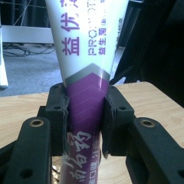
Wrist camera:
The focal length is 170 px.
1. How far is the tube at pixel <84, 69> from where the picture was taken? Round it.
Estimated at 8 centimeters.
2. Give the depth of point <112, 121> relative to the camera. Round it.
I'd say 8 centimeters.
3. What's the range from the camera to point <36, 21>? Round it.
163 centimeters or so.
